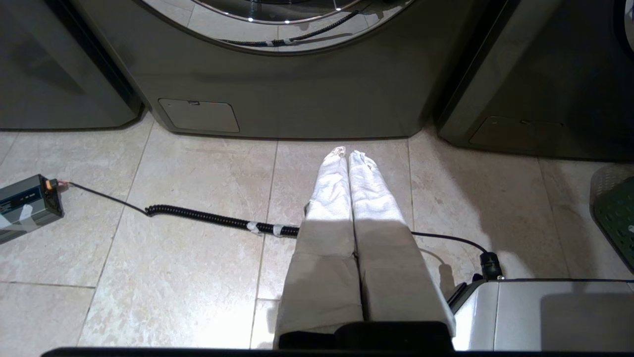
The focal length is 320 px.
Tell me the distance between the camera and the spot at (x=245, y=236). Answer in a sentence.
The distance between the lens and the spot at (x=245, y=236) is 28.9 inches.
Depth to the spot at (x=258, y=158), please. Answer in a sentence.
The camera depth at the spot at (x=258, y=158) is 32.2 inches.
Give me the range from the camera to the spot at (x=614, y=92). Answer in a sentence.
The distance between the camera and the spot at (x=614, y=92) comes out to 23.4 inches.
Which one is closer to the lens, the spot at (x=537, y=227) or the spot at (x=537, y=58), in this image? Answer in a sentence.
In the depth comparison of the spot at (x=537, y=227) and the spot at (x=537, y=58), the closer one is the spot at (x=537, y=58).
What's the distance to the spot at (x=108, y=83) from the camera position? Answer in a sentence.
The distance from the camera to the spot at (x=108, y=83) is 28.0 inches.
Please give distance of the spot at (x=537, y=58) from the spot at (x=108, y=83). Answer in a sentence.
The spot at (x=537, y=58) and the spot at (x=108, y=83) sit about 33.3 inches from each other.
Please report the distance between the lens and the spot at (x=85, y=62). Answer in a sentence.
The image puts the spot at (x=85, y=62) at a depth of 25.6 inches.
